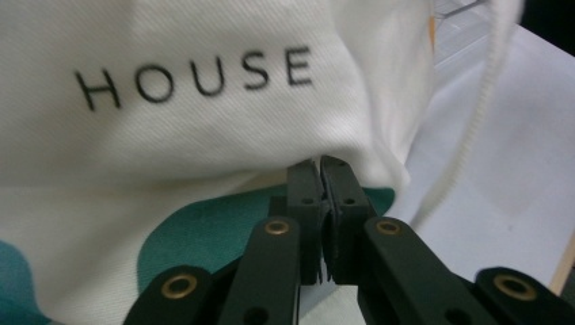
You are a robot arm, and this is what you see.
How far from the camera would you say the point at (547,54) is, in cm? Approximately 38.4 centimeters.
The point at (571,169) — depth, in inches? Approximately 10.6 inches.
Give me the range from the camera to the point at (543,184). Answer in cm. Approximately 25.1 centimeters.
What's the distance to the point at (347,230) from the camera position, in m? Approximately 0.077 meters.
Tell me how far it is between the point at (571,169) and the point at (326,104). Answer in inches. Approximately 12.1 inches.
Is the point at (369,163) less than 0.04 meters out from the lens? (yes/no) No.
